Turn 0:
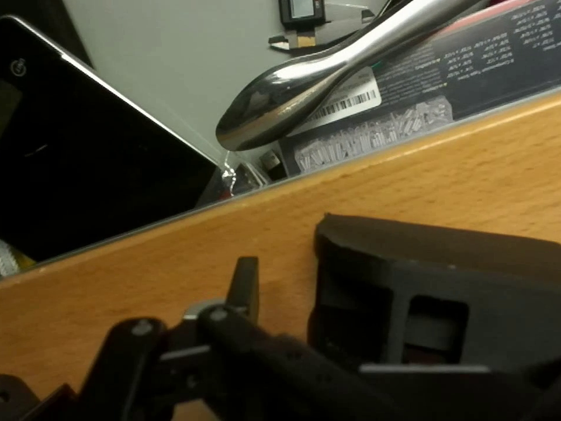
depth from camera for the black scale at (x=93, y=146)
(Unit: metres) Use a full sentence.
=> The estimated depth of the black scale at (x=93, y=146) from the camera is 0.317 m.
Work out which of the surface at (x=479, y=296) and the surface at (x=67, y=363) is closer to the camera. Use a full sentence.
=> In the depth comparison of the surface at (x=479, y=296) and the surface at (x=67, y=363), the closer one is the surface at (x=479, y=296).
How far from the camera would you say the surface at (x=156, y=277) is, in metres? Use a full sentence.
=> In this image, the depth of the surface at (x=156, y=277) is roughly 0.192 m.
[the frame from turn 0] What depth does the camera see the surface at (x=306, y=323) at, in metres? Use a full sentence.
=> The scene depth at the surface at (x=306, y=323) is 0.182 m.
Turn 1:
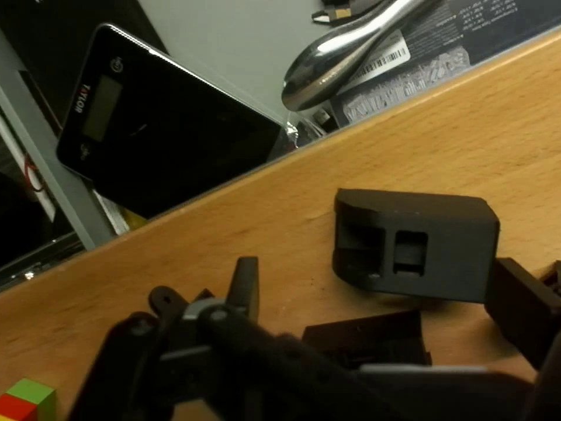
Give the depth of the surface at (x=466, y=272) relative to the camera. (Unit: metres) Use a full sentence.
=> From the lens, the surface at (x=466, y=272) is about 0.213 m away.
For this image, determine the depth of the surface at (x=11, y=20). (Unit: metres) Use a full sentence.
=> The scene depth at the surface at (x=11, y=20) is 0.417 m.
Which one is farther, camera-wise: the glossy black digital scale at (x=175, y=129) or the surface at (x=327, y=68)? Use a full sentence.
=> Looking at the glossy black digital scale at (x=175, y=129) and the surface at (x=327, y=68), the one further back is the glossy black digital scale at (x=175, y=129).
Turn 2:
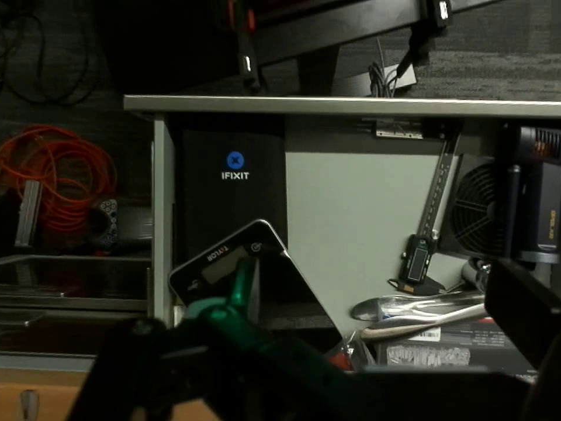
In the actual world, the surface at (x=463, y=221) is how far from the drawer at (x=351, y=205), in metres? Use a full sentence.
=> The actual distance between the surface at (x=463, y=221) and the drawer at (x=351, y=205) is close to 0.144 m.
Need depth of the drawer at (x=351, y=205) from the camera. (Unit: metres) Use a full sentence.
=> Measured from the camera, the drawer at (x=351, y=205) is 0.560 m away.
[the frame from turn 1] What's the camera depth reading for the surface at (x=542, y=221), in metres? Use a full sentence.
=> The range from the camera to the surface at (x=542, y=221) is 0.235 m.
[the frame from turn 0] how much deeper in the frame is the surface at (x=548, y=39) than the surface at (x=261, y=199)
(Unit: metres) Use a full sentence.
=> With the surface at (x=261, y=199) set to zero depth, the surface at (x=548, y=39) sits at 0.071 m.
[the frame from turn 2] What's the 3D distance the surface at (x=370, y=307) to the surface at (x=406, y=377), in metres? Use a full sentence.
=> A string stretched from the surface at (x=370, y=307) to the surface at (x=406, y=377) would measure 0.474 m.
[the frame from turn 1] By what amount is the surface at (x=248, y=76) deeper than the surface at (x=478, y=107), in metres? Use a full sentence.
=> Subtracting the depth of the surface at (x=478, y=107) from that of the surface at (x=248, y=76) gives 0.179 m.
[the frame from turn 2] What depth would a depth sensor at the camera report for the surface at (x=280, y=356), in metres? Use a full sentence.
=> The range from the camera to the surface at (x=280, y=356) is 0.091 m.
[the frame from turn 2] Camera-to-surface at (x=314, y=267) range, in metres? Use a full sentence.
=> The surface at (x=314, y=267) appears at a camera distance of 0.569 m.
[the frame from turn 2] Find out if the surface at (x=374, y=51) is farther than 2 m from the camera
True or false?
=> False.
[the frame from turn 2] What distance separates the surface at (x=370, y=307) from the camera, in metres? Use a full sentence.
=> Relative to the camera, the surface at (x=370, y=307) sits at a depth of 0.551 m.
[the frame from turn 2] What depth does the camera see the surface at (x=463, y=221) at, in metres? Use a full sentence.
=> Relative to the camera, the surface at (x=463, y=221) sits at a depth of 0.542 m.
